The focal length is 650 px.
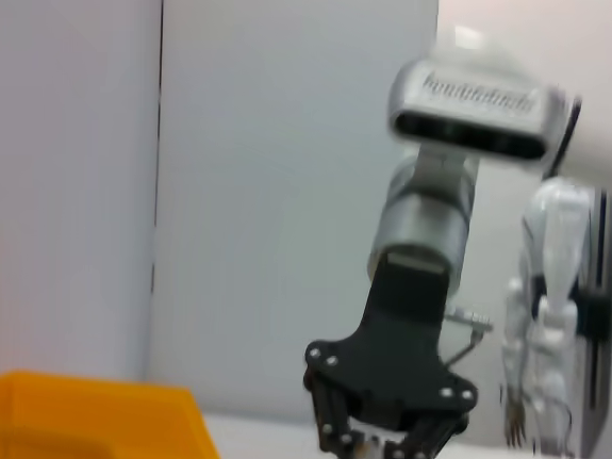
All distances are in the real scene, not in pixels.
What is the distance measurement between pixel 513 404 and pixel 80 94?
6.826 ft

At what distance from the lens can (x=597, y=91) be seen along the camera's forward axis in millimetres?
2690

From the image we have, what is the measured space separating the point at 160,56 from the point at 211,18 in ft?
0.307

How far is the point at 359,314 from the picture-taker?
906 mm

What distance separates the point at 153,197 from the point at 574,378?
1487mm

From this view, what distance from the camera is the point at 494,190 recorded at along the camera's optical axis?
8.544ft

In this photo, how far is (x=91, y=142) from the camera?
0.791 m

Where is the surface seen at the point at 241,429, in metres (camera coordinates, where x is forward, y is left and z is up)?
(0.857, 0.086, -0.266)

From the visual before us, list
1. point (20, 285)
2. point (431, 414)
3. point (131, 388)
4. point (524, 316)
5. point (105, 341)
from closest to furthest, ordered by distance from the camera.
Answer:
point (431, 414), point (131, 388), point (20, 285), point (105, 341), point (524, 316)

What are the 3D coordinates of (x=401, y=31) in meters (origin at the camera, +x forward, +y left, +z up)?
(0.875, -0.127, 0.264)

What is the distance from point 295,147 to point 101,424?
1.562 ft

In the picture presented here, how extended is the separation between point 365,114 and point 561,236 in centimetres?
120.1

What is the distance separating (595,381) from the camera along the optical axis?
1975 millimetres

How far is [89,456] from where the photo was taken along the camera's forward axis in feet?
1.497

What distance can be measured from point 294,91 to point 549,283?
4.132 ft

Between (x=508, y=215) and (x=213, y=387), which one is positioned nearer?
(x=213, y=387)

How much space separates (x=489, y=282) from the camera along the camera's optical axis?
2615mm

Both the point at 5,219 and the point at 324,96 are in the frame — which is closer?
the point at 5,219

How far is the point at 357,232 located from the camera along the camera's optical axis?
0.907 m

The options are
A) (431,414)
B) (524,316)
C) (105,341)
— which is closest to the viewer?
(431,414)

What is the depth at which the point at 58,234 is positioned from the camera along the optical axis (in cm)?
74.2

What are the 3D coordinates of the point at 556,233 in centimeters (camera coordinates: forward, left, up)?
(190.1, -72.2, -1.3)

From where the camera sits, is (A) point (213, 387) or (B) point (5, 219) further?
(A) point (213, 387)
